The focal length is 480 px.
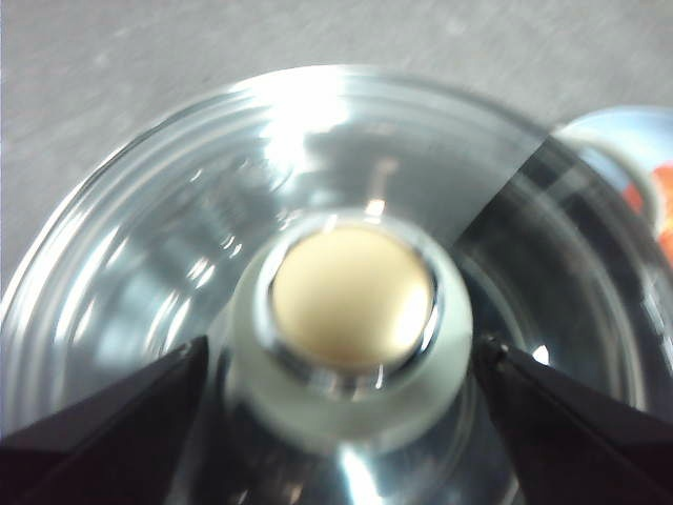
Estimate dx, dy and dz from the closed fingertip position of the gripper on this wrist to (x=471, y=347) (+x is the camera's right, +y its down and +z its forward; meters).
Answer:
(0.036, 0.000, 0.003)

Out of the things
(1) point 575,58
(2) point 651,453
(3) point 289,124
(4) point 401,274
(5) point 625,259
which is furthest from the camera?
(1) point 575,58

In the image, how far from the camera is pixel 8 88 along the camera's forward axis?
0.390 metres

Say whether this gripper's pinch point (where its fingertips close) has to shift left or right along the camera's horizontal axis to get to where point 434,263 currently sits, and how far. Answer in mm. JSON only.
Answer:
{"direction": "right", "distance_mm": 24}

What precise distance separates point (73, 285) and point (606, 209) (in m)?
0.214

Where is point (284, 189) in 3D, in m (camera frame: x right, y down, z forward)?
(-0.028, -0.029, 0.221)

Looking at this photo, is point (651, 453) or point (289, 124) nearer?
point (651, 453)

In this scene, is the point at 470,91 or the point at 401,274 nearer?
the point at 401,274

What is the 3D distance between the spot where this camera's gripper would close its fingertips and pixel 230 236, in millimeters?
107

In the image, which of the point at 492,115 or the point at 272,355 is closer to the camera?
the point at 272,355

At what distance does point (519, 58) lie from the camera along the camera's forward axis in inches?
15.65

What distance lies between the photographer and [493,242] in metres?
0.217

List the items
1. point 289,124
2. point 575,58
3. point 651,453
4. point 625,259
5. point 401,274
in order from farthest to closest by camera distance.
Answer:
1. point 575,58
2. point 289,124
3. point 625,259
4. point 401,274
5. point 651,453

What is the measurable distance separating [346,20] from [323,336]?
0.375 metres

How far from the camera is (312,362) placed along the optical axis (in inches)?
4.41

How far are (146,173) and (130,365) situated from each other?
0.264 ft

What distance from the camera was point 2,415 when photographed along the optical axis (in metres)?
0.164

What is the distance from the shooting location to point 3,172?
360 mm

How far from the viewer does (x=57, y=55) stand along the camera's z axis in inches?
15.87

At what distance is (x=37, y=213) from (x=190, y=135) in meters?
0.214

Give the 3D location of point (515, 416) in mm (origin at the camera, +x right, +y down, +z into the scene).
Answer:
(40, 38, 113)

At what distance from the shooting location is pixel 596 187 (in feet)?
0.641

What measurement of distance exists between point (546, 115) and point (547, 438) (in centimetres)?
33.2

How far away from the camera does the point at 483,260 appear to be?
0.721 ft

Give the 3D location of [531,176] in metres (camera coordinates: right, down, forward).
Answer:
(0.081, -0.033, 0.207)

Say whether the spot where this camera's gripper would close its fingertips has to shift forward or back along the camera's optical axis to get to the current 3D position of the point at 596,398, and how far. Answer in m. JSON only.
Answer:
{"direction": "back", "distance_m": 0.039}

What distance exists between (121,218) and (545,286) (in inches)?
7.00
